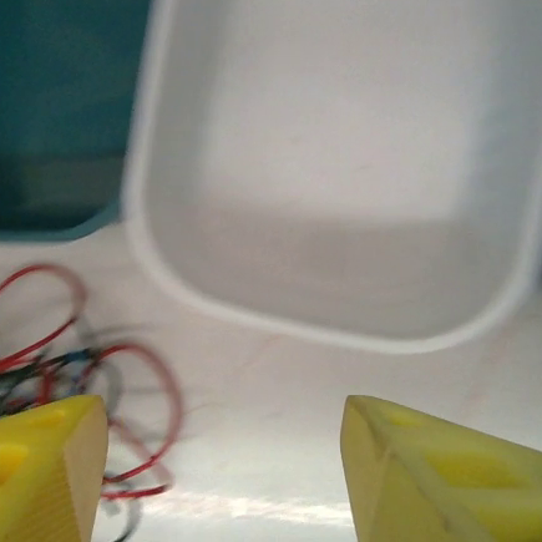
Input: Please say if the dark teal plastic tub at [3, 51] is on the left or right of the tool.
Output: left
Input: How much should the hand move in the plane perpendicular to the gripper's axis to point right at the white tray at [358, 120]? (Unit: m) No need to be exact.
Output: 0.07 right; 0.02 up
Input: Estimate how much forward motion is left before the fingertips come level with the white tray at [358, 120]. (Unit: m) No need to be exact.
Output: 0.19
Input: How far ahead of the fingertips, in the direction they point, is the dark teal plastic tub at [3, 51]? (Unit: m) No need to be exact.
Output: 0.26
Input: To aim the TCP right at the dark teal plastic tub at [3, 51], is that up or down in the image?
Output: up
